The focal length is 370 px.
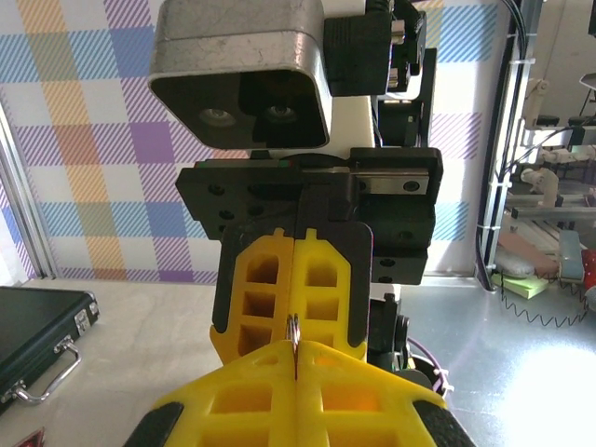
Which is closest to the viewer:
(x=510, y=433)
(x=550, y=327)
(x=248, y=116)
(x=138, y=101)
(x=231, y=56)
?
(x=231, y=56)

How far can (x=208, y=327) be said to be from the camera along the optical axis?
661mm

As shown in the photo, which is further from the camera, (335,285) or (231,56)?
(335,285)

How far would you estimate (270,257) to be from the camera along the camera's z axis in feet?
0.412

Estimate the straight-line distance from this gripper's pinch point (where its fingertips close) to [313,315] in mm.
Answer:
28

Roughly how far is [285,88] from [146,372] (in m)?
0.584

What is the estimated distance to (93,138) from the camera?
78.8 centimetres

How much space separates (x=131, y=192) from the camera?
828 mm

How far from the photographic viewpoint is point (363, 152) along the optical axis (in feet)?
0.483

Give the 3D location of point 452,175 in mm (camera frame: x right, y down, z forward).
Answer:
(314, -97, 718)

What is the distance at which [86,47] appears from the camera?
2.342 ft

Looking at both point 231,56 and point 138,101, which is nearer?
point 231,56

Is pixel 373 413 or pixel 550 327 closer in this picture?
pixel 373 413

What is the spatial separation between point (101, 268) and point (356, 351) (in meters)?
0.955

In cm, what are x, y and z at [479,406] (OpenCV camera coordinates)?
(24.7, 24.1, 48.0)

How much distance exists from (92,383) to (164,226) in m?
0.386

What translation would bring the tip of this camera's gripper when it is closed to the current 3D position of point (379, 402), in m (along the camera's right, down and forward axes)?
(0.015, -0.002, -0.026)

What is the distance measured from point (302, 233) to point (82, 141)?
83.2cm

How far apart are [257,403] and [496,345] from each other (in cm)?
63.0

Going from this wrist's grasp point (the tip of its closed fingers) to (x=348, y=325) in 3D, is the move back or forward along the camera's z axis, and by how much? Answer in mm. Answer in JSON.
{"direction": "forward", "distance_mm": 20}

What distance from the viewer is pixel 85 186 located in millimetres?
835

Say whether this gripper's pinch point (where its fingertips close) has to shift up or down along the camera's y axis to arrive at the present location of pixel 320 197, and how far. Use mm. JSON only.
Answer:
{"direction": "up", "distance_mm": 45}

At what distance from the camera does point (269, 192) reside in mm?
141

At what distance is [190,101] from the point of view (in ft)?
0.323

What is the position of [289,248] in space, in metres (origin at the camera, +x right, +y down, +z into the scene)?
(-0.001, 0.008, 0.124)

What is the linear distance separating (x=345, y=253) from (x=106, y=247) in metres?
0.906

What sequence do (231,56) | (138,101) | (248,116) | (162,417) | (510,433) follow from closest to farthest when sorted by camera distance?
(162,417) < (231,56) < (248,116) < (510,433) < (138,101)
